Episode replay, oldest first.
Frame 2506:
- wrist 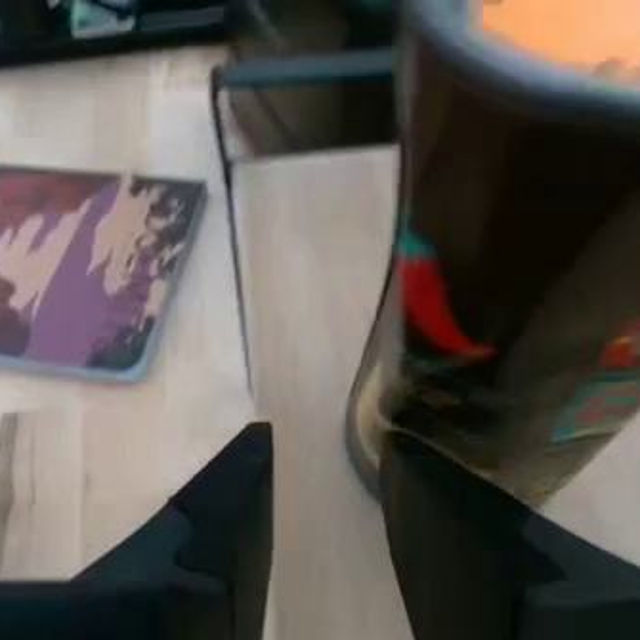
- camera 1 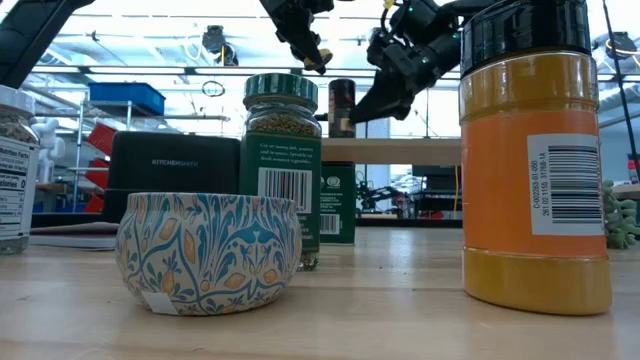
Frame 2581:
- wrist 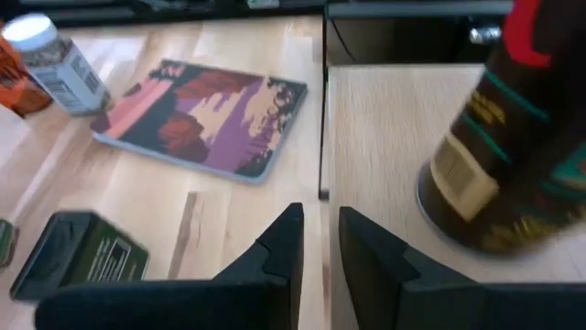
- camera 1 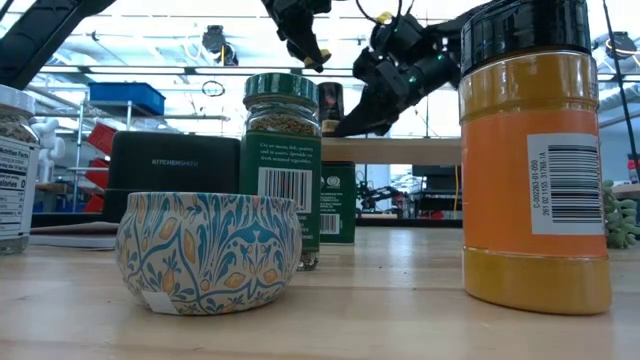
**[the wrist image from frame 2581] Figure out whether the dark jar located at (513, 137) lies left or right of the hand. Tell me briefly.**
Confirmed: right.

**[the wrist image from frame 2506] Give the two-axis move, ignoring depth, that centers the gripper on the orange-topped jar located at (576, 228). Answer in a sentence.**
Adjust 2cm to the right and 5cm up.

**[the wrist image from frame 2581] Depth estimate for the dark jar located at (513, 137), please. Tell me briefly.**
About 7cm from the camera.

